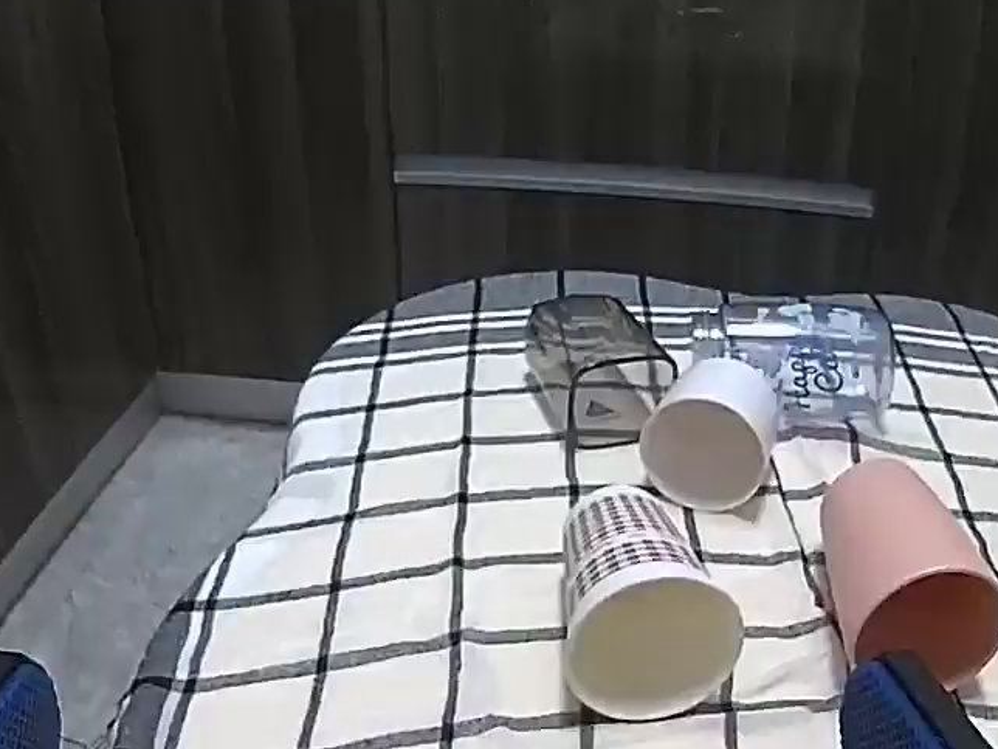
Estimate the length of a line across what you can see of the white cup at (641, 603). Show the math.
Actual size ≈ 6.7 cm
Opposite edges: (564, 603), (735, 603)
Size in the image = 735 − 564 = 171 px
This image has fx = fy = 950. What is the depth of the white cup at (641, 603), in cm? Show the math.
Distance from the camera = focal length × actual size ÷ size in the image = 950 × 6.7 ÷ 171 = 37.2 cm
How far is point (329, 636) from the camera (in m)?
0.424
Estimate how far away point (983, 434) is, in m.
0.541
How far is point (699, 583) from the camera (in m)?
0.352
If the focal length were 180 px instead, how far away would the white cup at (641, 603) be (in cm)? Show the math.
Distance from the camera = focal length × actual size ÷ size in the image = 180 × 6.7 ÷ 171 = 7.1 cm
